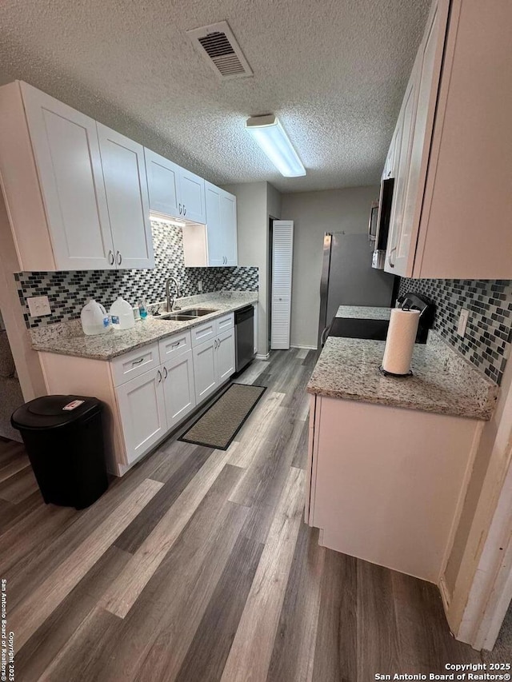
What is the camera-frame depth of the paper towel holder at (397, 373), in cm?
132.9
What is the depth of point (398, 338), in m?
1.262
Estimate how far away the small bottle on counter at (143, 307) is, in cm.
265.2
